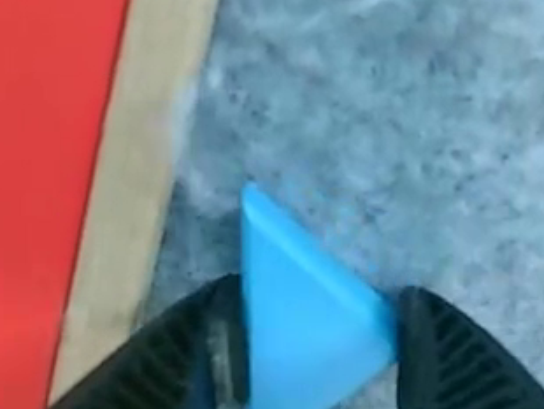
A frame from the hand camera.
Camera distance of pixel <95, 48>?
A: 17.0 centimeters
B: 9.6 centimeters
B
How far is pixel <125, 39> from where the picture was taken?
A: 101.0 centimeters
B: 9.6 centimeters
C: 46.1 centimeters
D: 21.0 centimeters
B
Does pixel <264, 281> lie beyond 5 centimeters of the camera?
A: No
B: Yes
B
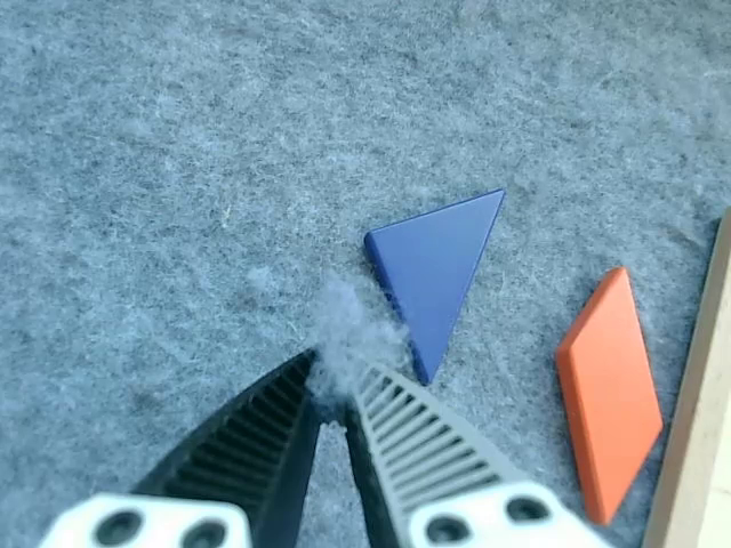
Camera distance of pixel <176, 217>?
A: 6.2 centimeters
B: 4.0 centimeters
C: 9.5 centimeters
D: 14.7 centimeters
D
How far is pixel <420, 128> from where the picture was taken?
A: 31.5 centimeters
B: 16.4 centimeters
B
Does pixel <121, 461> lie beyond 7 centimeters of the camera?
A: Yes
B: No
A
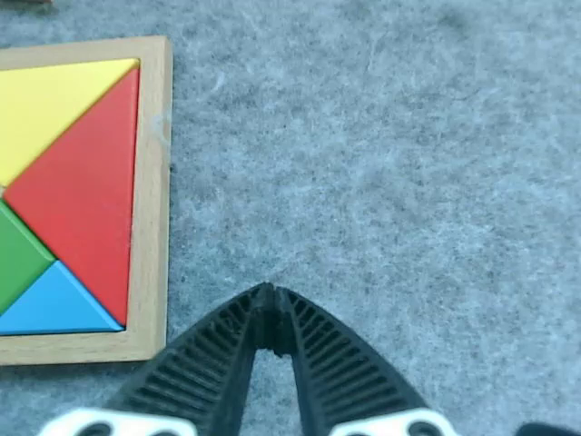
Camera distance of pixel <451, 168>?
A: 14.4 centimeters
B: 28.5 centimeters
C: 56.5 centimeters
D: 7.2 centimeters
A
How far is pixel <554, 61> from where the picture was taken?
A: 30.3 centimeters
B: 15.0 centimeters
B
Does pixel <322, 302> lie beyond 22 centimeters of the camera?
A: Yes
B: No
B
